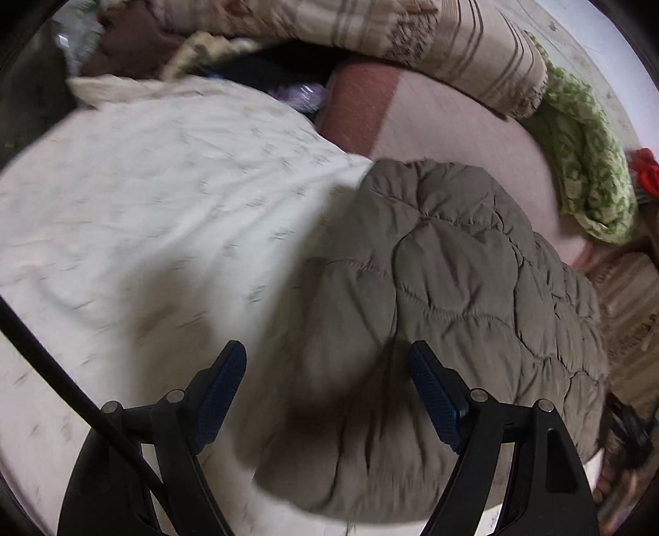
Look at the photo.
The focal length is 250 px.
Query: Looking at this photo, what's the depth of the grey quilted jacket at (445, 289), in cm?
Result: 14.4 cm
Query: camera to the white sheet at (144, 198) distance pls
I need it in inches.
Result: 8.3 in
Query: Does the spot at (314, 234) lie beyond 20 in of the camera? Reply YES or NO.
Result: NO
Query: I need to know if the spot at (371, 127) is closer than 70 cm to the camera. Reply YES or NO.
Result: YES
